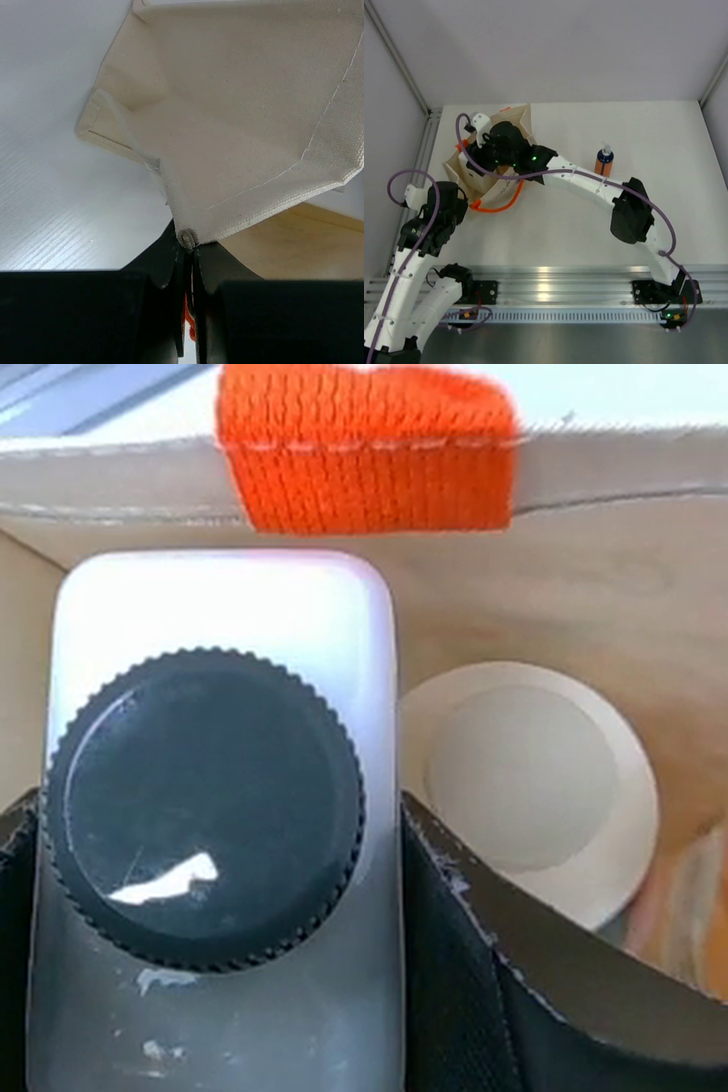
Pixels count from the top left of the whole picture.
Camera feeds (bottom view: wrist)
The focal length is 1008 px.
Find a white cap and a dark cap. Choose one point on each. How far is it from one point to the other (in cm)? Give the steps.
White cap: at (527, 783), depth: about 21.4 cm
Dark cap: at (211, 816), depth: about 10.1 cm
Gap in the image plane: about 6.4 cm
Depth gap = 21.4 - 10.1 = 11.3 cm
Total distance = sqrt(gap in the image plane^2 + depth gap^2) = sqrt(6.4^2 + 11.3^2) = 13.0 cm
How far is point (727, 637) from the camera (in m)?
0.191
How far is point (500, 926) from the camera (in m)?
0.094
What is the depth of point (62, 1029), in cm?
11.3
